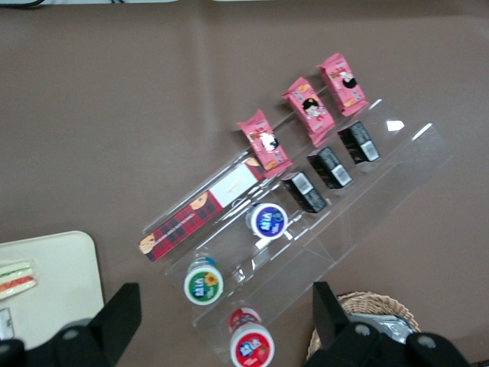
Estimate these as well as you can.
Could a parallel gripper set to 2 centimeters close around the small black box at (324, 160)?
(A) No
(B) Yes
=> A
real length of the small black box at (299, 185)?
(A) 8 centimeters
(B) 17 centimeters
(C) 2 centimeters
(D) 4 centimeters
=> A
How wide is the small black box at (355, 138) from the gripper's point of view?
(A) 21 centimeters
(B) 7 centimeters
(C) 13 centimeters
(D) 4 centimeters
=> D
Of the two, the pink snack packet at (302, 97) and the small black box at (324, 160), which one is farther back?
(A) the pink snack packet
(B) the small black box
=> A
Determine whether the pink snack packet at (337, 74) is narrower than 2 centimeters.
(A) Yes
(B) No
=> B
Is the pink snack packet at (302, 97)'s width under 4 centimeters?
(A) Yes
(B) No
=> B
